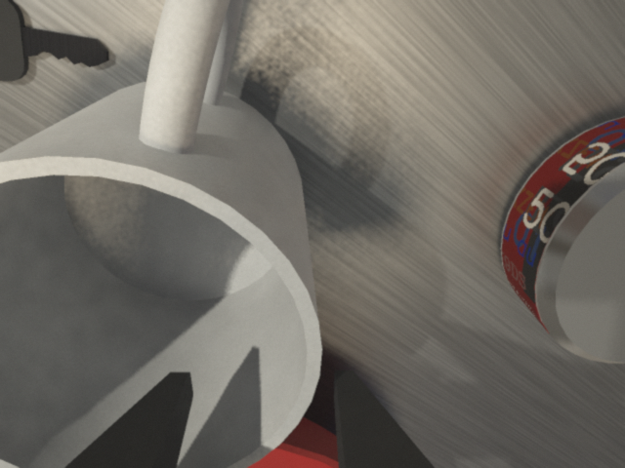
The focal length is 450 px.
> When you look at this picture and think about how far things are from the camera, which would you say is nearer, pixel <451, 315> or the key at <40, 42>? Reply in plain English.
It looks like the key at <40, 42> is nearer.
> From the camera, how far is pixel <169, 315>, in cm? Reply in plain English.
16.3 centimetres, roughly.
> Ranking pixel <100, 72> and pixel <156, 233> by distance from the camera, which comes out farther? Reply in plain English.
That's pixel <156, 233>.
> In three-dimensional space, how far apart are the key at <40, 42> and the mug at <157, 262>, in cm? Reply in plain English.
Close to 7.8 centimetres.
